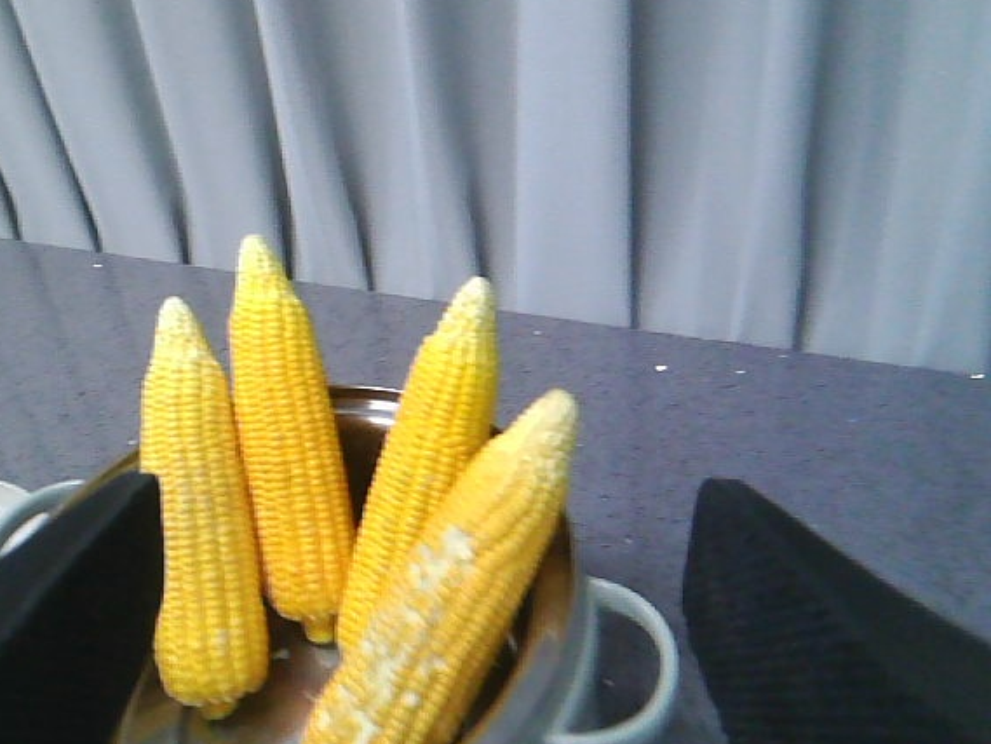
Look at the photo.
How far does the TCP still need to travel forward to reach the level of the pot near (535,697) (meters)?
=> Approx. 0.120 meters
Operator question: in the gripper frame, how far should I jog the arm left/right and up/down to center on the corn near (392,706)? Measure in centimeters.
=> 1.3 centimeters left, 17.3 centimeters down
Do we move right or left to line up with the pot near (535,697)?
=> Right
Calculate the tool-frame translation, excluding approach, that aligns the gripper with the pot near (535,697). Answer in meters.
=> 0.035 meters right, 0.146 meters down
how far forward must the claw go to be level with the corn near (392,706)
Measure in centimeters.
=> Approx. 14.5 centimeters
